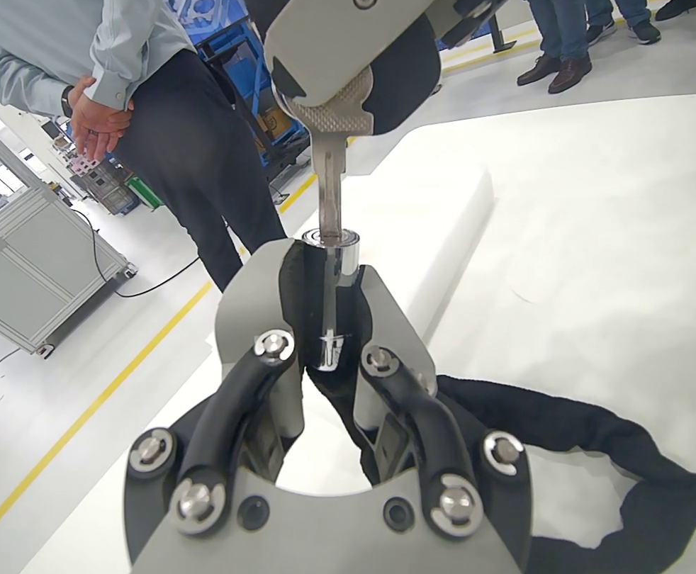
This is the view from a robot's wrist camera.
<question>Give me the depth of the key at (330, 178). (in metres) Roughly is fine. Number only.</question>
<answer>0.10</answer>
<question>0.06m — is the lock cylinder at (332, 313) closer than that to the camera? Return a boolean.</question>
<answer>false</answer>
<question>Find the real distance, not the image one, between the keyhole at (330, 240) and the key at (330, 178). (in metres) Roughly is fine. Number only.</question>
<answer>0.02</answer>
<question>State how much farther from the camera point (30, 346) is than point (388, 334). (in metres) Roughly is fine. Number only.</question>
<answer>2.22</answer>
<question>Using depth, how far is point (541, 359) from the lock cylinder at (332, 313) in metres? Roughly is fine. Number only.</question>
<answer>0.20</answer>
<question>Please tell me the depth of point (602, 412) as seen from the camera. (in metres) Roughly is fine. Number only.</question>
<answer>0.20</answer>
